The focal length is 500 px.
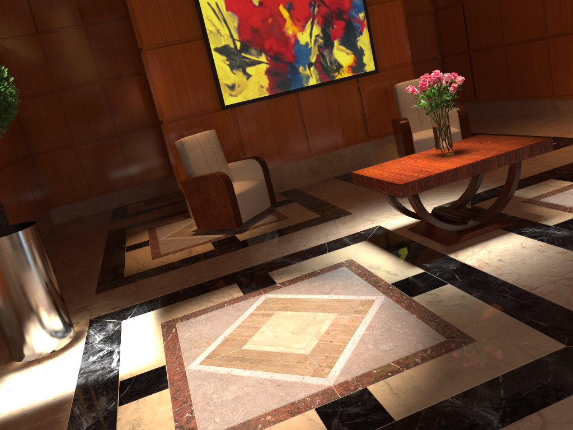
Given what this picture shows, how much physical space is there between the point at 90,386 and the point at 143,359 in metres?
0.29

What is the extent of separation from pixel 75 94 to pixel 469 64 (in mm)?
6210

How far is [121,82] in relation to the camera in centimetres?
735

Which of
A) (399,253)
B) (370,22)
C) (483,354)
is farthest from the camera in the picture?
(370,22)

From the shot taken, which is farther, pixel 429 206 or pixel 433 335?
pixel 429 206

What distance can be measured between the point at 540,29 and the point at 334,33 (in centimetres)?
297

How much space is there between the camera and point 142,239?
5.35 metres

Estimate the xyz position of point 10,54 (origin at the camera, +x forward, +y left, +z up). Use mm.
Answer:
(6878, 3823, 1957)

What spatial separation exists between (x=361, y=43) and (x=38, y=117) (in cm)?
466

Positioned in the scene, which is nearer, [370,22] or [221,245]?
[221,245]

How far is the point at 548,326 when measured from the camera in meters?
2.20

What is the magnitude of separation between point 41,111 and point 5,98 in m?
4.69

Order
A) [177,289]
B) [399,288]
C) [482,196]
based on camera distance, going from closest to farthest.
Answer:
[399,288], [177,289], [482,196]

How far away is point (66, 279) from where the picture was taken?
455 centimetres

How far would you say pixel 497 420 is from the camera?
1728 mm

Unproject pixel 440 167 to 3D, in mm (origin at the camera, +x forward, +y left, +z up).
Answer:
(3199, -995, 177)

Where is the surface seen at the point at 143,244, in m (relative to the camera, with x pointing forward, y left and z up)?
(5.11, 1.47, -0.51)

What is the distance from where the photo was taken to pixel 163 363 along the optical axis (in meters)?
2.65

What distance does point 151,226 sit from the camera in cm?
585

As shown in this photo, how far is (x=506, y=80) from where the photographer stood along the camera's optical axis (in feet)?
24.6

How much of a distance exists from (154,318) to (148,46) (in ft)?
10.8

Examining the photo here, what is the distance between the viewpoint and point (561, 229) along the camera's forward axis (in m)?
3.16

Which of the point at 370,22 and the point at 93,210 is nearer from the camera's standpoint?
the point at 370,22
